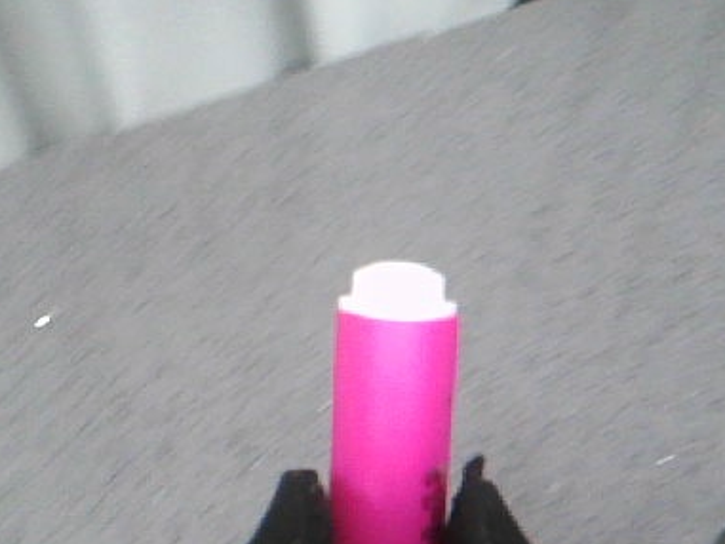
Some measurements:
Q: How do the spot at [78, 318] and the spot at [375, 52] compare, which is closer to the camera?
A: The spot at [78, 318], it seems.
Q: For this image, determine the depth of the spot at [117, 520].
A: It's 34.6 centimetres away.
Q: Range to the spot at [42, 383]?
A: Roughly 38.5 centimetres.
Q: If I'm looking through this camera, how far away is the spot at [118, 35]?
A: The depth is 45.1 centimetres.
